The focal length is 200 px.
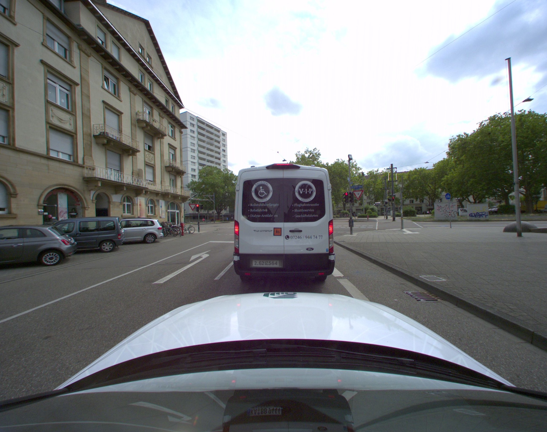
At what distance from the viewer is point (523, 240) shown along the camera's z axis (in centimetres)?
788

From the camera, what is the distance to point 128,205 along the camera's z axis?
20575 mm

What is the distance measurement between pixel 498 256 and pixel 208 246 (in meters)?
11.3

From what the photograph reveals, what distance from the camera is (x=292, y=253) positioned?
3752 millimetres

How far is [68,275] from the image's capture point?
20.7ft

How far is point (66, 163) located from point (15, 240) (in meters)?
9.83

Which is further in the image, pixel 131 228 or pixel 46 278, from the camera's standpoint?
pixel 131 228

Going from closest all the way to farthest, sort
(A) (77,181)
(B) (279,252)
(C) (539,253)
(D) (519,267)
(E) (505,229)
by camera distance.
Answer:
(B) (279,252) < (D) (519,267) < (C) (539,253) < (E) (505,229) < (A) (77,181)

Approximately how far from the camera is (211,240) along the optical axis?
13.9 meters

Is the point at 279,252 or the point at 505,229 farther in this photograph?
the point at 505,229

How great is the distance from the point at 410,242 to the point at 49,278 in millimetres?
13135

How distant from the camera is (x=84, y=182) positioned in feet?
50.6

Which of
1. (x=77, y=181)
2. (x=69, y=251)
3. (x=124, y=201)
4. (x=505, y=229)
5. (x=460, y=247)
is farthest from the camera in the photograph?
(x=124, y=201)

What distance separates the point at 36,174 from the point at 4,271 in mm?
8832

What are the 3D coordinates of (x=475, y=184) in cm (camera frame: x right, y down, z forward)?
(4067, -616, 4210)

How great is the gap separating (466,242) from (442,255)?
298 centimetres

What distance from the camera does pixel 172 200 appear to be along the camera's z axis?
28.0 m

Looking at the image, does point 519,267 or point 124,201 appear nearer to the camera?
point 519,267

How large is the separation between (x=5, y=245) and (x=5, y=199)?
7033 millimetres

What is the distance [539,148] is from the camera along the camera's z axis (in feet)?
121

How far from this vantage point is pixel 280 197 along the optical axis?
396cm

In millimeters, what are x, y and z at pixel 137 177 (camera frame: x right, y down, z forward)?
(-14474, -3823, 21261)

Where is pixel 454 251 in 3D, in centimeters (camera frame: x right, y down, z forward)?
(582, 118, 672)
